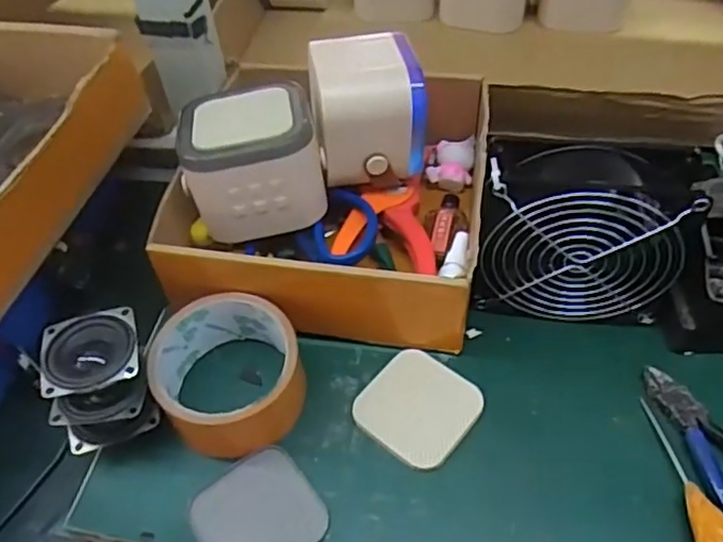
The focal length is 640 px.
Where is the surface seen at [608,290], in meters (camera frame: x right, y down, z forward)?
(0.153, 0.012, 0.400)

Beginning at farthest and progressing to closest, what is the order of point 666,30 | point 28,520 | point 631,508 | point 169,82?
point 666,30 > point 169,82 > point 28,520 > point 631,508

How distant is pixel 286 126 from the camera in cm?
41.2

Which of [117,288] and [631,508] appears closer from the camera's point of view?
[631,508]

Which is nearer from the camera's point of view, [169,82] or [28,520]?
[28,520]

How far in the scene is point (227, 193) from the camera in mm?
407

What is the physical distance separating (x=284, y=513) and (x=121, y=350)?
130 mm

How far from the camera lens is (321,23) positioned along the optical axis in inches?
26.80

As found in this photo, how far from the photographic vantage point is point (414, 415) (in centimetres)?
39.2

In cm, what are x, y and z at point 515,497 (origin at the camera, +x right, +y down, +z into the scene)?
(8.7, 12.8, 36.4)

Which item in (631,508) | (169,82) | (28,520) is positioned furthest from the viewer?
(169,82)

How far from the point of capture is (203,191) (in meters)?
0.41

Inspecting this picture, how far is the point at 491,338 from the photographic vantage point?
42.8 centimetres

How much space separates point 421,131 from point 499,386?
0.571 feet

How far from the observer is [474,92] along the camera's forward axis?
19.53 inches

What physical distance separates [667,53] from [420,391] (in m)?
0.44

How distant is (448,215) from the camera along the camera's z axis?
46.9 cm

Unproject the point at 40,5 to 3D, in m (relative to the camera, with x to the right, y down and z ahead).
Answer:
(-0.299, -0.247, 0.600)

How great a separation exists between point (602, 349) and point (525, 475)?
103mm

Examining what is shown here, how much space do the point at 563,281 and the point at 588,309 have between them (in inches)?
1.21

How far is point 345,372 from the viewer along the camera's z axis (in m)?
0.42

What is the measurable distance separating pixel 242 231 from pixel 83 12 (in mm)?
360

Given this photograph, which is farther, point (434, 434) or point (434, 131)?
point (434, 131)
